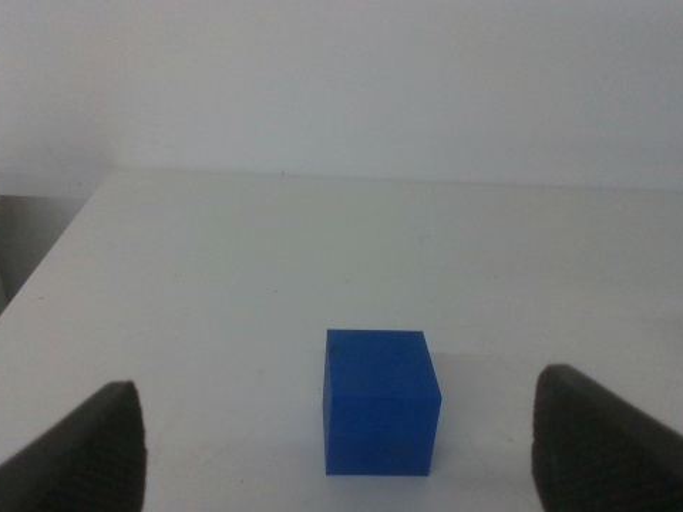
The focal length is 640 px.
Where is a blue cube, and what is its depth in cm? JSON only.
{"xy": [382, 390], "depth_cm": 28.9}
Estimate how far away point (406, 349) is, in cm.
31.7
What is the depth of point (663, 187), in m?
0.638
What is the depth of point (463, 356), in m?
0.401
